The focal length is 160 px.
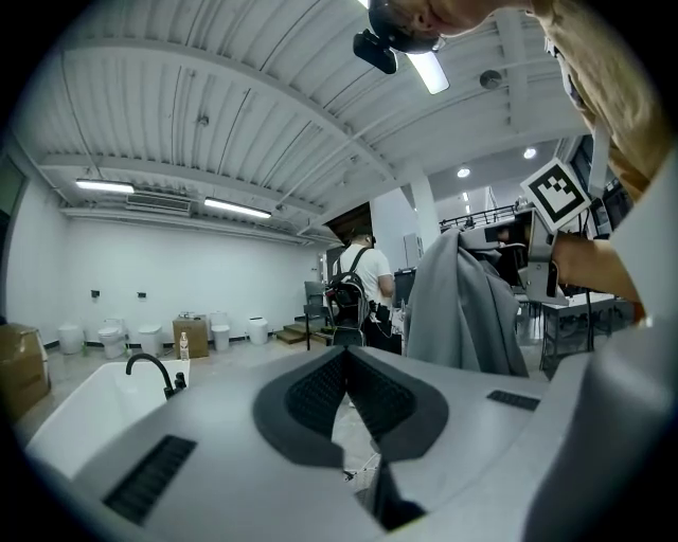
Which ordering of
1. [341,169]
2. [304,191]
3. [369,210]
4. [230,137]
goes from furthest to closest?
[369,210], [304,191], [341,169], [230,137]

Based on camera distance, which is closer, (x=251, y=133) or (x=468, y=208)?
(x=251, y=133)

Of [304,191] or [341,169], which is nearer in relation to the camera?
[341,169]

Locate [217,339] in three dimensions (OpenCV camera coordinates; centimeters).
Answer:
(-234.2, 129.3, 241.2)

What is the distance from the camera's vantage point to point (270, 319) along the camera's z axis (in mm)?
3721

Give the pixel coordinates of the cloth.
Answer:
(461, 308)

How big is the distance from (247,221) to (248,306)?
6.751ft

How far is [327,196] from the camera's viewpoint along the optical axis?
290.0cm

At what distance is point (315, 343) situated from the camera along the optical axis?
301.3 centimetres

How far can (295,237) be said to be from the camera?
4.089 m

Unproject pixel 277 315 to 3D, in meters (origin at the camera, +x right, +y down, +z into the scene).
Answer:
(-1.693, 1.175, 3.855)

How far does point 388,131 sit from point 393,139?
14.3 cm

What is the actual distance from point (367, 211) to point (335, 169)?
1130 mm

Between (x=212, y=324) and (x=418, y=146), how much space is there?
4.624 metres

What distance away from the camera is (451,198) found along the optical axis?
21.859ft

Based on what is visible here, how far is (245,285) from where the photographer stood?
339.5 cm

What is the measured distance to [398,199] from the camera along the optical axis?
361.8 cm

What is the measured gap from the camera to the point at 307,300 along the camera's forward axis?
4.398 metres
